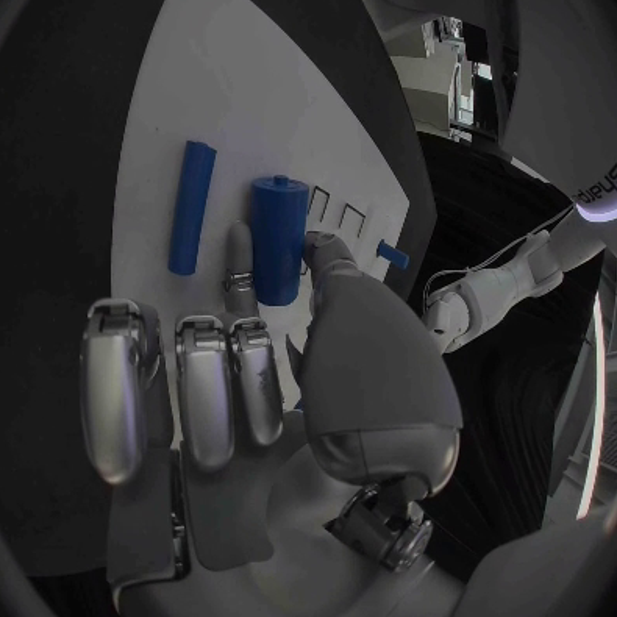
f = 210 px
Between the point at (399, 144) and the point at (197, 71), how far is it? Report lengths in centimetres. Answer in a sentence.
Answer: The Euclidean distance from the point at (197, 71) to the point at (399, 144) measures 25.6 centimeters.
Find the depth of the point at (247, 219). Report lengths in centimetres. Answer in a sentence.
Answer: The distance between the lens and the point at (247, 219) is 12.0 centimeters.
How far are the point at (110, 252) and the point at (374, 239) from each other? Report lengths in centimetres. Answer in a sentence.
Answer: Between the point at (110, 252) and the point at (374, 239), the distance is 26.1 centimeters.
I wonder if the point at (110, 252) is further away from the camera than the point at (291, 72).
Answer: No
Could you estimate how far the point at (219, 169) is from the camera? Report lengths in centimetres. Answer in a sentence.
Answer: Judging by eye, the point at (219, 169) is 9.3 centimeters from the camera.
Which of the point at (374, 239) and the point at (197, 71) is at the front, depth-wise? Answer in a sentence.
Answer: Between the point at (197, 71) and the point at (374, 239), the nearer to the camera turns out to be the point at (197, 71).
